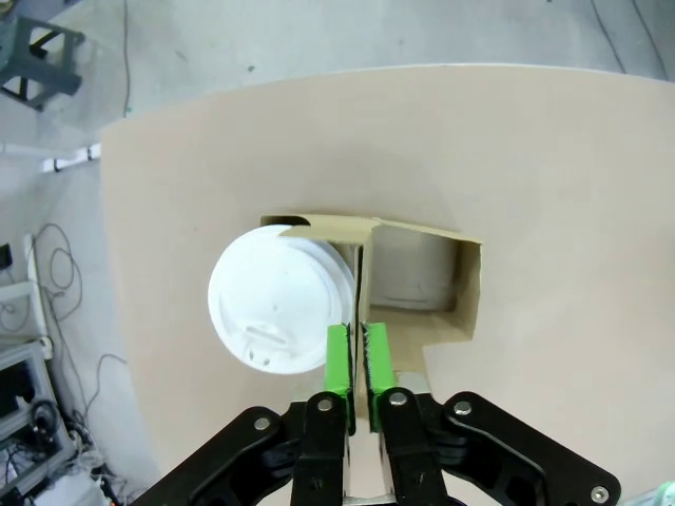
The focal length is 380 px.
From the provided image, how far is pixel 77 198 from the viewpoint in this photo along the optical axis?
137.3 centimetres

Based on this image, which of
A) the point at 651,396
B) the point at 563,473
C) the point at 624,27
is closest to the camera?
the point at 563,473

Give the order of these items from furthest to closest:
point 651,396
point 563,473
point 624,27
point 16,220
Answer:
point 16,220, point 624,27, point 651,396, point 563,473

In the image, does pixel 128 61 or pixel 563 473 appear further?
pixel 128 61

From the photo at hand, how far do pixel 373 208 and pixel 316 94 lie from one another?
133 mm

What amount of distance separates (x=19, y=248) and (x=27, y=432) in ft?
2.953

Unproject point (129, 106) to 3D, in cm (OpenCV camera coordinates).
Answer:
(-84.4, -61.5, 131.0)

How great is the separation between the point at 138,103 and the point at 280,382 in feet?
4.529

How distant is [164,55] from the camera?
1.269 metres

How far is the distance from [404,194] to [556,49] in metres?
1.216

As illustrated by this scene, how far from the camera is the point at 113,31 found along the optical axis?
50.88 inches

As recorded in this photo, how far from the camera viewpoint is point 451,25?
112.1cm

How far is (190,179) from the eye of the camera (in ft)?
1.300

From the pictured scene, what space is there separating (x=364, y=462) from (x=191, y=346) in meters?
0.244

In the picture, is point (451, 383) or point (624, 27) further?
point (624, 27)

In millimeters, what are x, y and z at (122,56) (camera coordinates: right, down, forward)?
(-917, -864, 1296)

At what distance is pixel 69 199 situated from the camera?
1.381 metres

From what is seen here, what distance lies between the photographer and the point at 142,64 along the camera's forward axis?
50.63 inches

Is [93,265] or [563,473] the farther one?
[93,265]

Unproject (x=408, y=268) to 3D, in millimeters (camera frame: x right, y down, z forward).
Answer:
(71, 10, 379)

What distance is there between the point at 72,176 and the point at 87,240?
303 millimetres

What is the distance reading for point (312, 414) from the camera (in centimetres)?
10.2

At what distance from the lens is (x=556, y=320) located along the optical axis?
36.7cm
